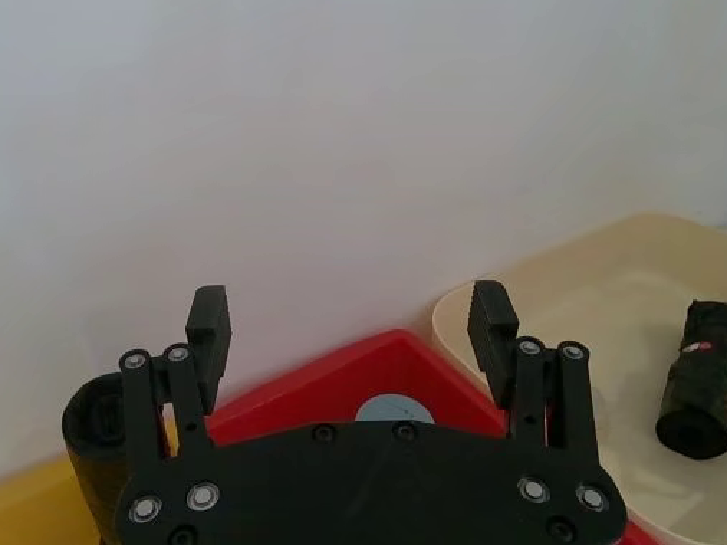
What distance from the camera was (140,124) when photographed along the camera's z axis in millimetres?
248

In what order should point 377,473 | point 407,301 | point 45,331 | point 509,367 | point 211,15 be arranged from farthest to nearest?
point 407,301 → point 45,331 → point 211,15 → point 509,367 → point 377,473

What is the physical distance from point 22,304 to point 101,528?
0.11m

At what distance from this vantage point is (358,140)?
0.34 m

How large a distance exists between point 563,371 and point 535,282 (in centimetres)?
42.5

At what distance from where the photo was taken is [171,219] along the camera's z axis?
0.927 ft

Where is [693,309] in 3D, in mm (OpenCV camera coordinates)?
(344, 38, 608)

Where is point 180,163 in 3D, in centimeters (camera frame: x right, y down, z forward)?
(-9.0, -5.4, 27.0)

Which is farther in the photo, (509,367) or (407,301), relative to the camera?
(407,301)

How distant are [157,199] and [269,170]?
6.4 cm

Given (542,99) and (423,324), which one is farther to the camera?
(423,324)

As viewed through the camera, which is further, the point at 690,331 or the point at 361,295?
the point at 690,331

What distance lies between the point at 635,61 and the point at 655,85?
0.177 feet

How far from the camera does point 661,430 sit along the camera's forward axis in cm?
49.7

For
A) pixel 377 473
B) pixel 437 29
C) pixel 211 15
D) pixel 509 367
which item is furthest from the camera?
pixel 437 29

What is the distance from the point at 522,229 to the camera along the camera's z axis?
19.97 inches

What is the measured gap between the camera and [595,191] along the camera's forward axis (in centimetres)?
55.1

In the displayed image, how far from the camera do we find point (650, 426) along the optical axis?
513 millimetres

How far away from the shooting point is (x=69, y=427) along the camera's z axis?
23.6 centimetres

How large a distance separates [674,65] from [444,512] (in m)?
0.53

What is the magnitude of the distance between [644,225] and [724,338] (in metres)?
0.15

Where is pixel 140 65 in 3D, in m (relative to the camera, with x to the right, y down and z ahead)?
(-0.097, -0.089, 0.235)

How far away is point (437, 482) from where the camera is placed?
110 millimetres
